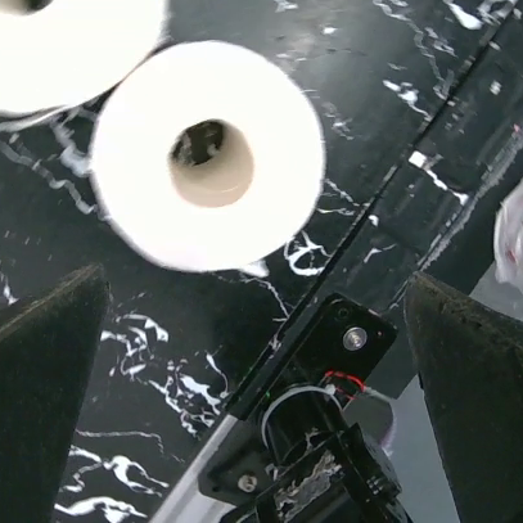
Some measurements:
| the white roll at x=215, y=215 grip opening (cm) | 10.3 |
